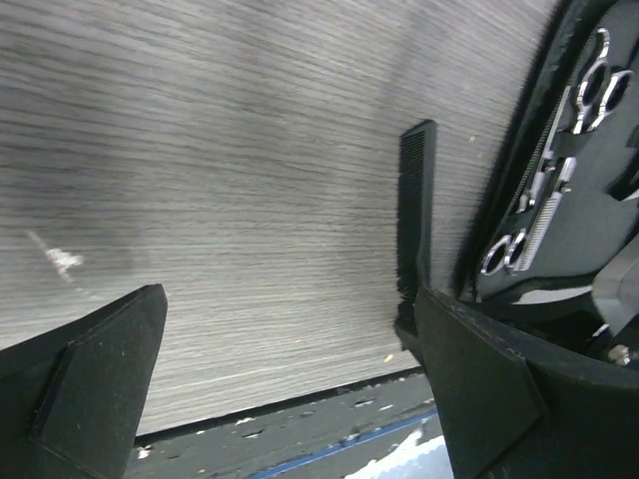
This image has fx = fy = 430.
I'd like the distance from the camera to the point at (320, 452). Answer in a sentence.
The point at (320, 452) is at a depth of 0.316 m.
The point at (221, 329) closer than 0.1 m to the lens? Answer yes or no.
No.
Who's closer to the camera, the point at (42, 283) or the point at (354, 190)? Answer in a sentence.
Weighing the point at (42, 283) against the point at (354, 190) for camera distance, the nearer is the point at (42, 283).
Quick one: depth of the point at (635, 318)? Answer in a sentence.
In this image, the depth of the point at (635, 318) is roughly 0.125 m.
